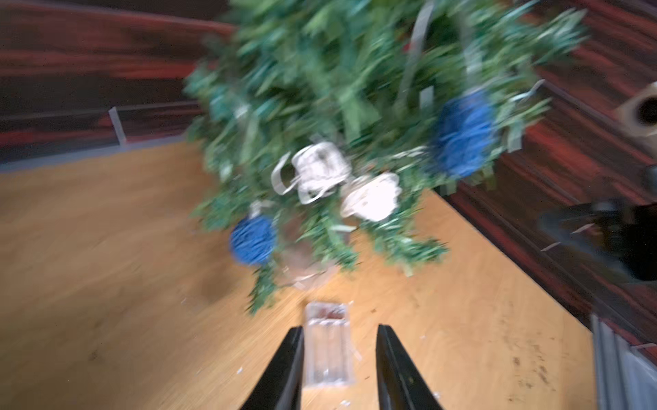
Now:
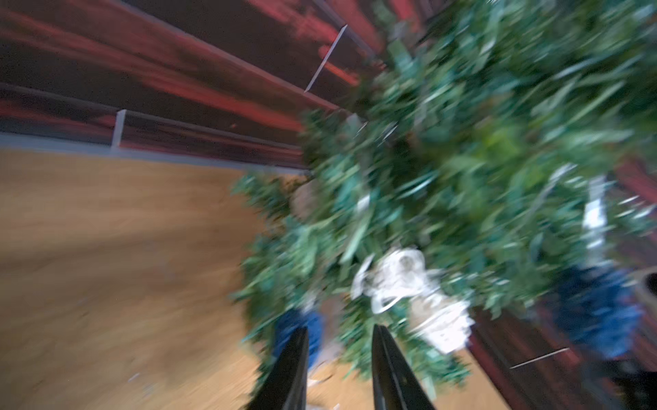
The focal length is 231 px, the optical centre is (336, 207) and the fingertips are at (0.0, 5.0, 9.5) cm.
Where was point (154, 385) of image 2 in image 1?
[199, 304]
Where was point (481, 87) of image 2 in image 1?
out of view
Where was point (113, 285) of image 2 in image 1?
[152, 244]
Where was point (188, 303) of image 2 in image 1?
[210, 248]
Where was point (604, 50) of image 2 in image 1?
out of view
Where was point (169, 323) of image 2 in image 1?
[199, 263]
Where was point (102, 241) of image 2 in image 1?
[135, 216]
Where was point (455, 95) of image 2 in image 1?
out of view
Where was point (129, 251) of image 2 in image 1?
[156, 219]
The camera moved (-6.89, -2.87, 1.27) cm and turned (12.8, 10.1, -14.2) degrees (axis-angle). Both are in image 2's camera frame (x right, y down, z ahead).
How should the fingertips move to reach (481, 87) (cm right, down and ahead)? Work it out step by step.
Match in image 1: out of view, so can't triangulate
Estimated depth ≈ 10.9 cm
Right of the camera ≈ 6.9 cm
Down from the camera ≈ -5.3 cm
From the fingertips = (right, down, depth) - fingertips = (6.9, -5.3, 10.9) - (0.0, 5.0, 9.5) = (6.9, -10.3, 1.4) cm
Would closing now pinch that exact spot? no
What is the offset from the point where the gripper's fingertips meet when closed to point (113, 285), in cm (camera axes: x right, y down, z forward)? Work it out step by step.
Match in image 1: (152, 244)
Lens distortion: small
Without the rotation = (152, 244) rotated by (-12.8, -10.1, 14.2) degrees = (51, 247)
Shift in x = 51 - 113 = -62 px
Pixels from centre = 51 - 336 = -285 px
Depth = (focal length × move right - pixels from centre × move ahead) / shift = (231 × (-6.89) - (-285) × 1.27) / (-62) = (-1591.59 - (-361.95)) / (-62) = -1229.64 / (-62) = 19.8 cm
Right of the camera ≈ -19.3 cm
Down from the camera ≈ 6.3 cm
From the fingertips = (right, down, depth) - fingertips = (-19.3, 6.3, 19.8) - (0.0, 5.0, 9.5) = (-19.3, 1.3, 10.3) cm
Would closing now pinch that exact spot? no
